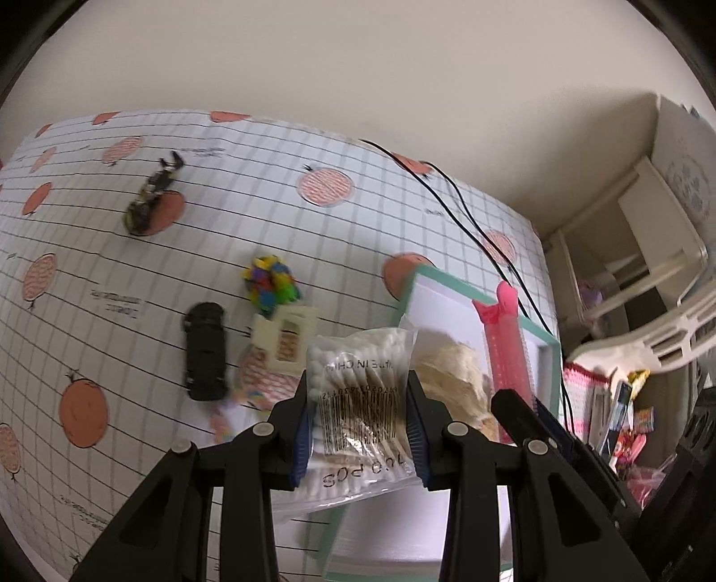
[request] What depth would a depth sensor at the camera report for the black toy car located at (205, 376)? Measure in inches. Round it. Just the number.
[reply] 7
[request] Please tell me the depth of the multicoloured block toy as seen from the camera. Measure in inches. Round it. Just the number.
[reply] 8
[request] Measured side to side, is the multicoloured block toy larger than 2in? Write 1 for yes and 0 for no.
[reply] 0
